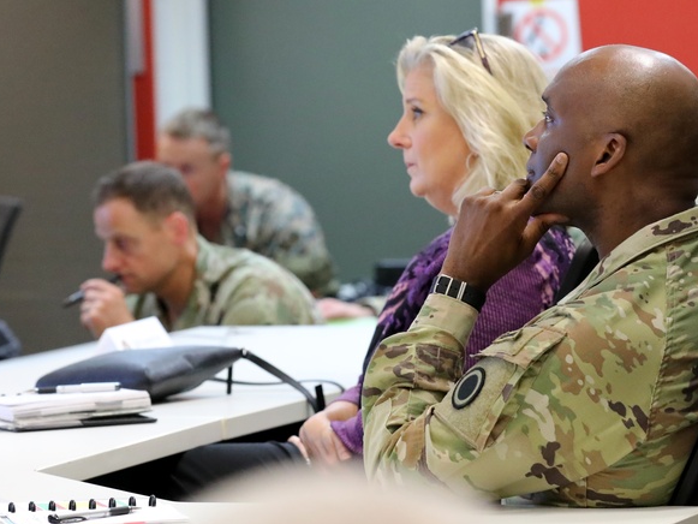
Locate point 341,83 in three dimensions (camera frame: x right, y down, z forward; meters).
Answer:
(-0.03, -0.76, 12.15)

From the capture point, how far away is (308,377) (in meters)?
5.72

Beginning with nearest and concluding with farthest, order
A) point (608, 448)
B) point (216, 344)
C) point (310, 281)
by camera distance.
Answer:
1. point (608, 448)
2. point (216, 344)
3. point (310, 281)

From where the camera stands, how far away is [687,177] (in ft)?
11.9

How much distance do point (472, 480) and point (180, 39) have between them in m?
9.04

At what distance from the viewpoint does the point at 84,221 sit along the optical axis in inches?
454

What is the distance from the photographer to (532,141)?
383 centimetres

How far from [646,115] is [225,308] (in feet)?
13.1

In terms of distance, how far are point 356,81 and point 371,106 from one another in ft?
0.46

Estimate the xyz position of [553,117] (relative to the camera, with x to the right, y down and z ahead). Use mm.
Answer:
(265, -188, 3717)

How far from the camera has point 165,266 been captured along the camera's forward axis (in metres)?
7.38

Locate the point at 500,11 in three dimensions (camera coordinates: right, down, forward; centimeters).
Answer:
(62, -102, 1170)

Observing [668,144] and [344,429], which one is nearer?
[668,144]

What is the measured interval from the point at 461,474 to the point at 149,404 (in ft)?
5.68

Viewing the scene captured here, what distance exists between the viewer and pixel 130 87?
11598mm

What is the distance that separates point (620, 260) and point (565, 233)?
3.86 feet

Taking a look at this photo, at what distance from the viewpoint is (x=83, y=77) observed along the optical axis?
11.5 metres

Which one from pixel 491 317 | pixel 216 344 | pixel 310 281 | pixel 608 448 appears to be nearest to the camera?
pixel 608 448

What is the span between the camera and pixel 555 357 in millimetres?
3310

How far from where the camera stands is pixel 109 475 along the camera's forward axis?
5.40 meters

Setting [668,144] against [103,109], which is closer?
[668,144]

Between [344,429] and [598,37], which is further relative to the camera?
[598,37]

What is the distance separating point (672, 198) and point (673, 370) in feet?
1.05
